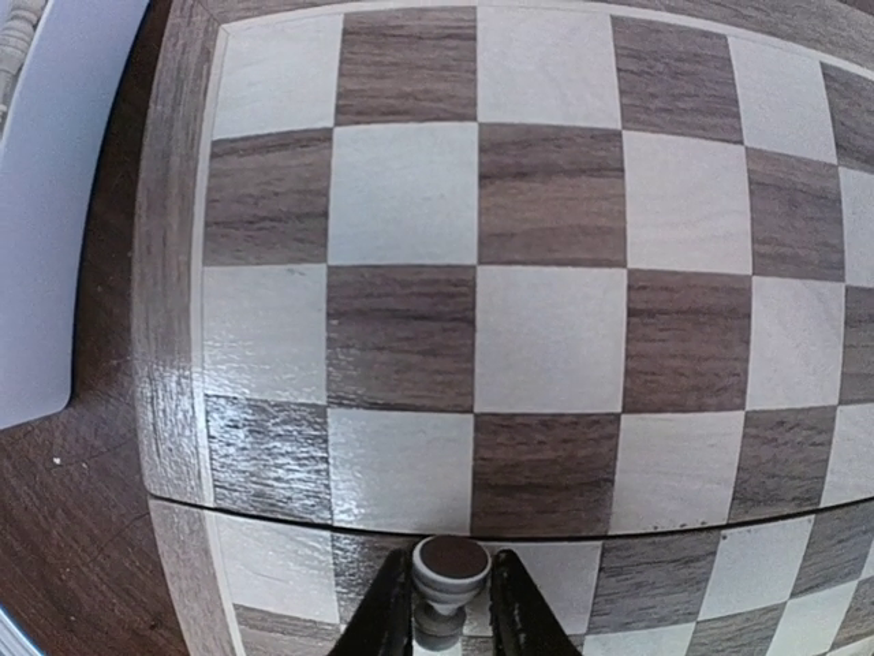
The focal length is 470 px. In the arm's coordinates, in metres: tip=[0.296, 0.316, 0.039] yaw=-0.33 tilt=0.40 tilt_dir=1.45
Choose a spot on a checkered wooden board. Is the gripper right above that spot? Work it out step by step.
Checkered wooden board: at (538, 286)
Where the gripper would land: (451, 572)
Gap right in the picture ~ 0.019 m
Gap up in the picture ~ 0.062 m
Picture right, in the arm's axes = (cos(yaw), sin(yaw)) = (cos(-0.33), sin(-0.33)) = (0.946, -0.324)
Picture up, in the arm's axes = (-sin(yaw), cos(yaw)) = (0.324, 0.946)
Move = gap right * picture right + gap up * picture up = 0.019 * (0.946, -0.324) + 0.062 * (0.324, 0.946) = (0.038, 0.052) m
New position = tip + move = (0.296, 0.316) + (0.038, 0.052) = (0.334, 0.368) m
Distance to move = sqrt(0.038**2 + 0.052**2) = 0.064 m
Lined up (within 0.02 m)? 0.064 >= 0.02, so no
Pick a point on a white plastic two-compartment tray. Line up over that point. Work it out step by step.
White plastic two-compartment tray: at (71, 74)
Where the gripper would land: (451, 572)
Gap right in the picture ~ -0.115 m
Gap up in the picture ~ 0.135 m
Picture right, in the arm's axes = (cos(yaw), sin(yaw)) = (cos(-0.33), sin(-0.33)) = (0.946, -0.324)
Picture up, in the arm's axes = (-sin(yaw), cos(yaw)) = (0.324, 0.946)
Move = gap right * picture right + gap up * picture up = -0.115 * (0.946, -0.324) + 0.135 * (0.324, 0.946) = (-0.065, 0.165) m
New position = tip + move = (0.296, 0.316) + (-0.065, 0.165) = (0.231, 0.481) m
Distance to move = sqrt((-0.065)**2 + 0.165**2) = 0.177 m
Lined up before moving (within 0.02 m)? 0.177 >= 0.02, so no
